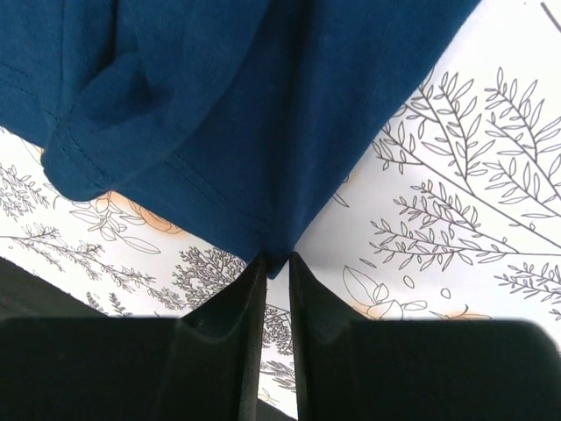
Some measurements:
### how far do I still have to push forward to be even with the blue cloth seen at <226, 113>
13 mm

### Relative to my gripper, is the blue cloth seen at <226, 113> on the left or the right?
Left

